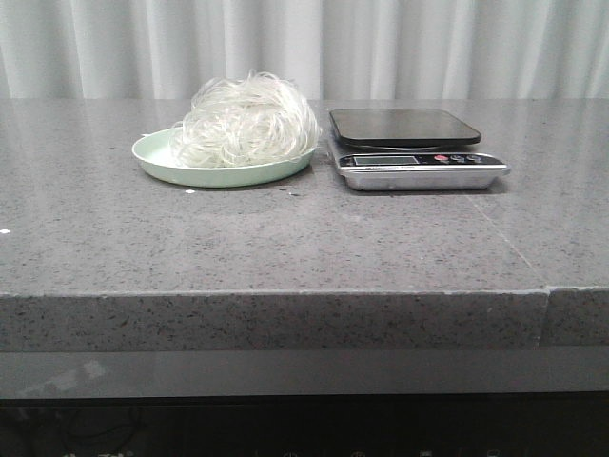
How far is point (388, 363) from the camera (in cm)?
30.1
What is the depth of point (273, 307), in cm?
26.2
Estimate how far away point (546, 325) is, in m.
0.271
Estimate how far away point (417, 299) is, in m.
0.261
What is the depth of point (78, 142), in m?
0.957
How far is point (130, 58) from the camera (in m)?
0.887
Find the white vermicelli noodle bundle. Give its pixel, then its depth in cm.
(256, 118), 41.4 cm
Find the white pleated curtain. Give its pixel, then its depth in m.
(50, 49), 0.865 m
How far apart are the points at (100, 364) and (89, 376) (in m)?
0.013
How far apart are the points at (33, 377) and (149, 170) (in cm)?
18.9
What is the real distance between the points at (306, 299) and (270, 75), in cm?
73.1
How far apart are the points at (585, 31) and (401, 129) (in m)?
0.372
